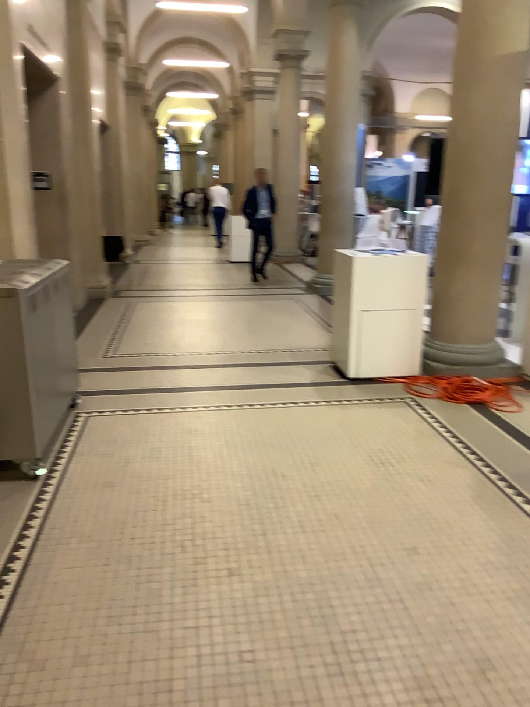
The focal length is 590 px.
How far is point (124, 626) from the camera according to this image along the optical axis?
2.02 metres

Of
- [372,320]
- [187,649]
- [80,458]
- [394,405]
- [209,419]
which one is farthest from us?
[372,320]

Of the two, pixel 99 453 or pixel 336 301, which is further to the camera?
pixel 336 301

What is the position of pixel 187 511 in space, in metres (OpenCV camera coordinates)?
(-0.36, 0.78, 2.76)

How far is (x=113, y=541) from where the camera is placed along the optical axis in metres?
2.51

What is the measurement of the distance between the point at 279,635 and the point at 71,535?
3.47 feet

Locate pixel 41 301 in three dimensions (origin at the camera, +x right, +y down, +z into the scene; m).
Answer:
(-1.29, -0.26, 3.40)

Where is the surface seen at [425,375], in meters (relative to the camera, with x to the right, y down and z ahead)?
(1.31, 0.24, 4.77)

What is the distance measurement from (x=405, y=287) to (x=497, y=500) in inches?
83.2

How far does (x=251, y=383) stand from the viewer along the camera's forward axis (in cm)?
459

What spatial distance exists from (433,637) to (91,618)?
118cm

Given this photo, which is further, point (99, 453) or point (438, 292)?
point (438, 292)

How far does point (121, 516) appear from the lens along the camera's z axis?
8.86 feet

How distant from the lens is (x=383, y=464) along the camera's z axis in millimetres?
3252

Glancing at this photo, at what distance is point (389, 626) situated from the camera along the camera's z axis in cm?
204

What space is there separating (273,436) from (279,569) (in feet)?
4.34

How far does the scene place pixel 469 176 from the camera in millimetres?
4430

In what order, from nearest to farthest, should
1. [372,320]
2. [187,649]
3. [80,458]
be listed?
[187,649]
[80,458]
[372,320]

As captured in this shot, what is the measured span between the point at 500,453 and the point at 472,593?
1353 mm

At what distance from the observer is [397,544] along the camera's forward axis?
251 cm

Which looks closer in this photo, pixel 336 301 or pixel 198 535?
pixel 198 535

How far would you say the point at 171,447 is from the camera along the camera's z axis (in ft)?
11.3

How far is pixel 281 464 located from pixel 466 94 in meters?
3.08
